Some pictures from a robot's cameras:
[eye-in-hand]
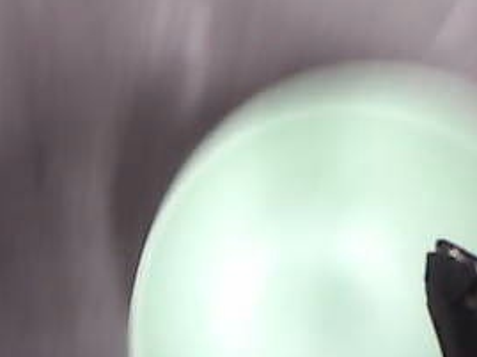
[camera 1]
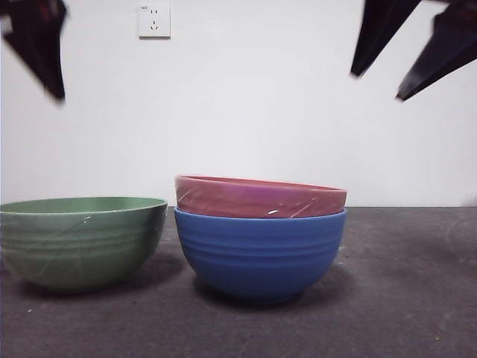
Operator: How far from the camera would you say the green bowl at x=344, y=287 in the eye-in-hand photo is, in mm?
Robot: About 312 millimeters.
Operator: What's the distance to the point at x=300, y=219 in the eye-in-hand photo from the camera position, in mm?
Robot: About 310 millimeters.
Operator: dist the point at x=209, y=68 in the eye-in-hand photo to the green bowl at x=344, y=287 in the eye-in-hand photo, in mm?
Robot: About 103 millimeters.
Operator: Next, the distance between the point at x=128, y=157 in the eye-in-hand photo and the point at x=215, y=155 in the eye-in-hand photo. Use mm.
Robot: About 77 millimeters.
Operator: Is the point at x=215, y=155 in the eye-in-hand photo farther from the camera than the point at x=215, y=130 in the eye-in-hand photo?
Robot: No.
